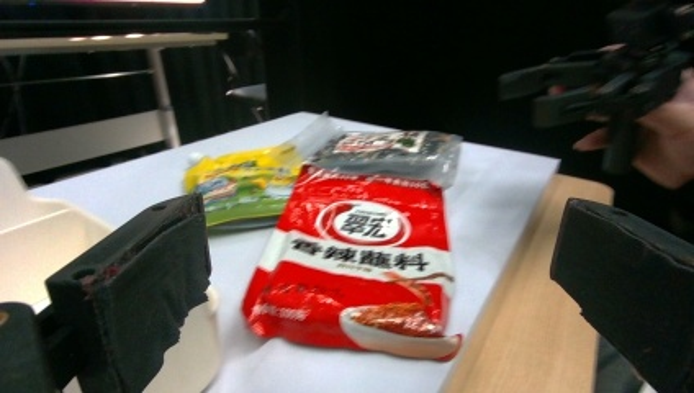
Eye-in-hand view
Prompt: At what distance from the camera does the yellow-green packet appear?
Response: 391 mm

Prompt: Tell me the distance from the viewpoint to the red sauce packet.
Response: 297 mm

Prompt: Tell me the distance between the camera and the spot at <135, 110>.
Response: 1727 mm

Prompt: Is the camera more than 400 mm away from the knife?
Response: This photo doesn't show any knife.

